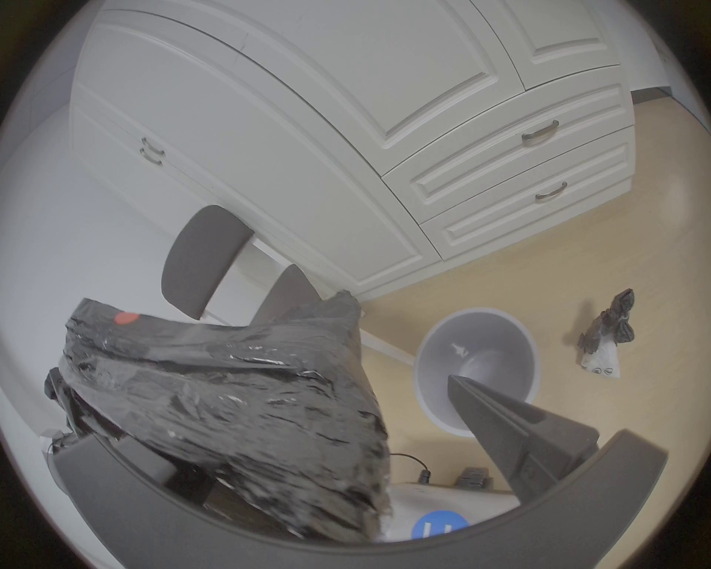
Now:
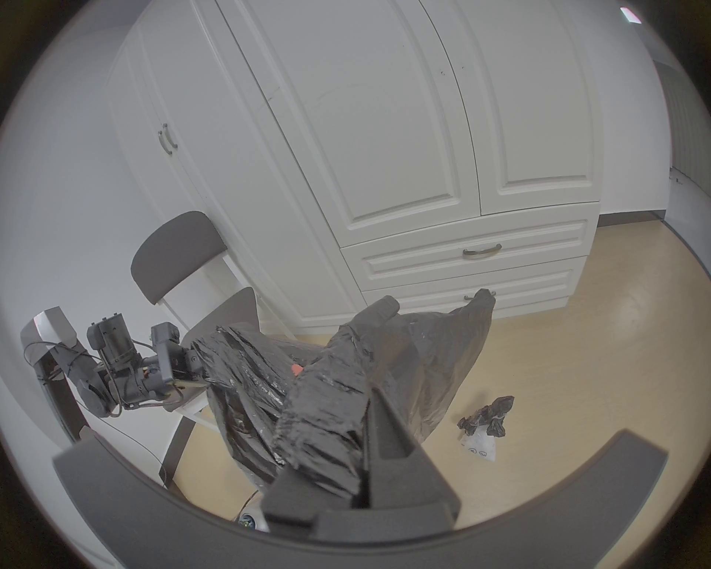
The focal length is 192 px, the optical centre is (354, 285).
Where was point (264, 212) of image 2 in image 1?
[280, 170]
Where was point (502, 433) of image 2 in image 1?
[632, 336]
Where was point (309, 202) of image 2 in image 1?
[327, 135]
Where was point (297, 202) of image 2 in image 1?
[313, 141]
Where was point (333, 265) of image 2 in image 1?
[377, 202]
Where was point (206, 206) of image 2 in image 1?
[216, 196]
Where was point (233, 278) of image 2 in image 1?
[272, 261]
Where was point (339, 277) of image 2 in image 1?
[388, 216]
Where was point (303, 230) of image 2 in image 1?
[331, 173]
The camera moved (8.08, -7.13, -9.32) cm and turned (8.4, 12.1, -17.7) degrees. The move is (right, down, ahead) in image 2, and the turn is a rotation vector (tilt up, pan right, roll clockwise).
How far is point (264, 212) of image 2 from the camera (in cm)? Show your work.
Match in image 1: (280, 170)
Lens distortion: too large to triangulate
Depth by eye ≈ 53.2 cm
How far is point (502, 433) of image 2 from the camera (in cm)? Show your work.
Match in image 1: (632, 336)
Lens distortion: too large to triangulate
Depth by eye ≈ 29.4 cm
